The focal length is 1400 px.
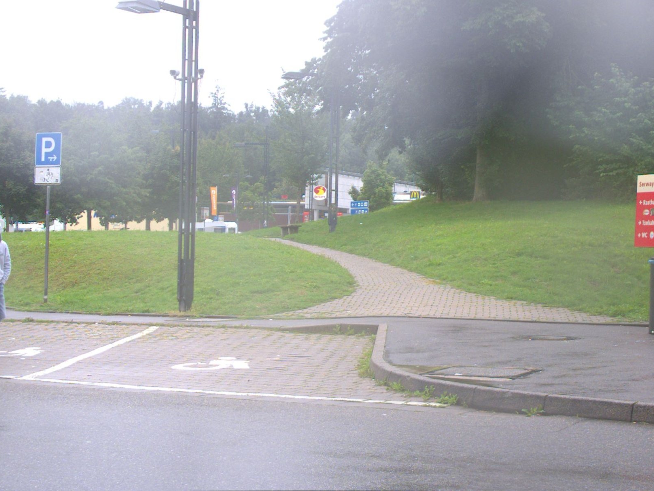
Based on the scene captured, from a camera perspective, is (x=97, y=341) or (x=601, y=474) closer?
(x=601, y=474)

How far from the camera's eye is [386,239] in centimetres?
3974

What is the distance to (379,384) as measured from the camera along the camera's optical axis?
1377cm

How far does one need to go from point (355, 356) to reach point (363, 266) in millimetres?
15264

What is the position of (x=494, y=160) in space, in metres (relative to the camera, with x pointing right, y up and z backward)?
(5.53, 2.78, -46.25)

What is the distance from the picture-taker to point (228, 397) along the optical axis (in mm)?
13001

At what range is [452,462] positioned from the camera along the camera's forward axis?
29.8ft

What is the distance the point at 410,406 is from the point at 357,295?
12180 millimetres

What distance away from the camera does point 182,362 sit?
642 inches

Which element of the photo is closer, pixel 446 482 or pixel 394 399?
pixel 446 482

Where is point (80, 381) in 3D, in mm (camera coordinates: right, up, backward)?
(-2535, -1391, -14389)

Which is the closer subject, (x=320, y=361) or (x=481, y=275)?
(x=320, y=361)

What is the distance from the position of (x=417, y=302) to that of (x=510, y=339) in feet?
18.7

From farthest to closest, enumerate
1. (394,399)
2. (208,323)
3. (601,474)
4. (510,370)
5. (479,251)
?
(479,251)
(208,323)
(510,370)
(394,399)
(601,474)

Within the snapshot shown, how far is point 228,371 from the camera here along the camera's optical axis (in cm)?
1518

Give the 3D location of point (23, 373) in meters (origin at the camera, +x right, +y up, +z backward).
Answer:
(-3.32, -1.40, -15.30)

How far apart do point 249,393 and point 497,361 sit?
9.39 ft

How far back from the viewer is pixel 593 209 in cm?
3972

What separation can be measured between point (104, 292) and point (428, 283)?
20.3ft

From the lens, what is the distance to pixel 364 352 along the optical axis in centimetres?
1702

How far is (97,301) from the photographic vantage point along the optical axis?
25323 millimetres

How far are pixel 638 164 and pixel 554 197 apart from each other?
8267 millimetres

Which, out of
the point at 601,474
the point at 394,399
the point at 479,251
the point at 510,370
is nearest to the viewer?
the point at 601,474
